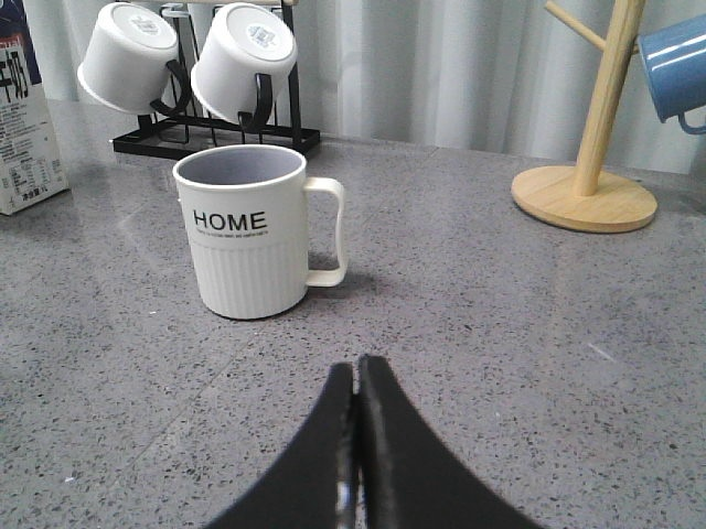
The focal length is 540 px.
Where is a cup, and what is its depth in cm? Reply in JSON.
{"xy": [244, 193], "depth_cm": 31.2}
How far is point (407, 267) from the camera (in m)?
0.423
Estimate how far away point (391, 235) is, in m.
0.472
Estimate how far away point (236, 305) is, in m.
0.353
